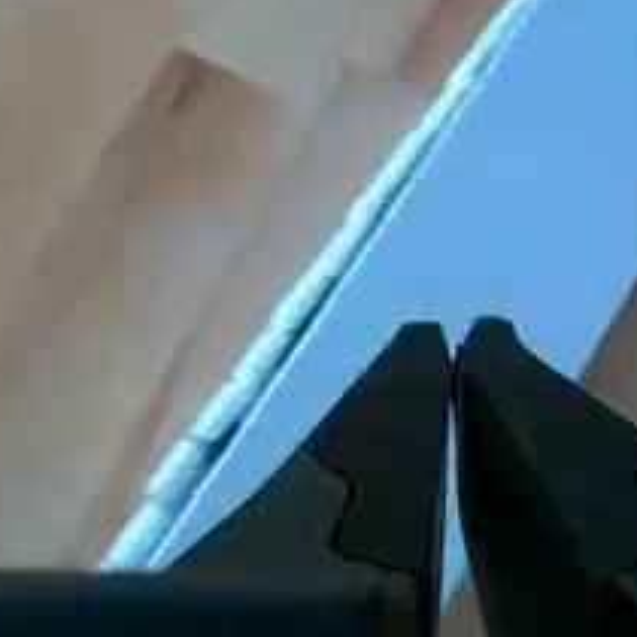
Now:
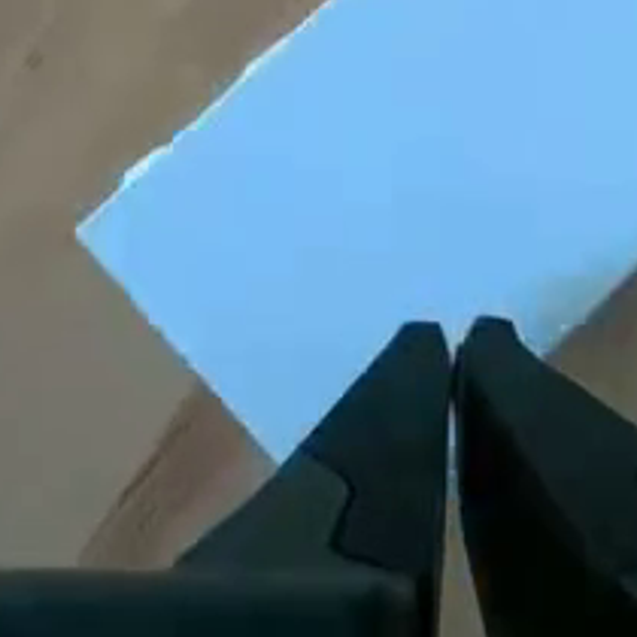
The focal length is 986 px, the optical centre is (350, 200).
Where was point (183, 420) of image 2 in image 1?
hidden
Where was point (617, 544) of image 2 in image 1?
on the gripper
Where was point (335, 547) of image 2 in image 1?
on the gripper
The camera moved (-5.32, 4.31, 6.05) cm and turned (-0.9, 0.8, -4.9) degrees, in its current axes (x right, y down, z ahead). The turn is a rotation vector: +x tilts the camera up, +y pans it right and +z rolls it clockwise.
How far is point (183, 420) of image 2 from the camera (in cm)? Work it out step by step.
Match in image 1: hidden, so can't triangulate
Depth by eye: about 17.1 cm
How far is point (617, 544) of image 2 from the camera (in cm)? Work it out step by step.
Match in image 1: it moves with the camera, so can't triangulate
Depth by eye: about 6.1 cm
